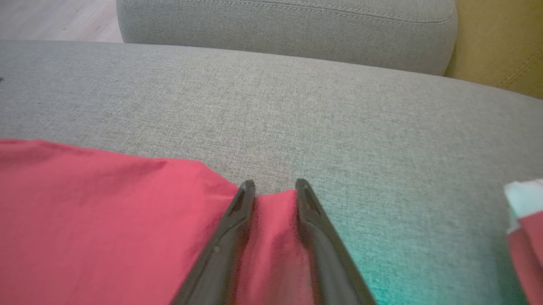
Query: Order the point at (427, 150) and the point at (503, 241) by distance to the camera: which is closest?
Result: The point at (503, 241).
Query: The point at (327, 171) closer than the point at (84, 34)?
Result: Yes.
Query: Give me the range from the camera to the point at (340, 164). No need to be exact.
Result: 116 millimetres.
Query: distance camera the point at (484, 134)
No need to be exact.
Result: 134 millimetres.
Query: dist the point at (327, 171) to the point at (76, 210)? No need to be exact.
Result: 130 millimetres.
